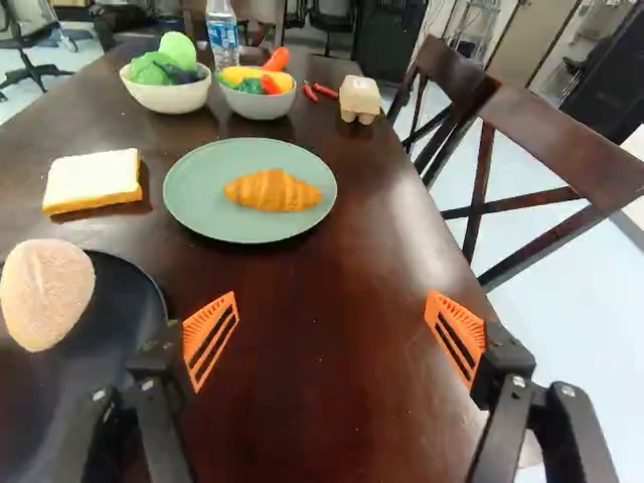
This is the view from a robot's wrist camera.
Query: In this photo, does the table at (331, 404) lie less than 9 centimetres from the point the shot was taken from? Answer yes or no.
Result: no
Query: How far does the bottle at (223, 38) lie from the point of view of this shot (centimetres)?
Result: 47.3 centimetres from the camera.
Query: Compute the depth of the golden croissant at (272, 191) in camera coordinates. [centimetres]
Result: The golden croissant at (272, 191) sits about 33.9 centimetres away.
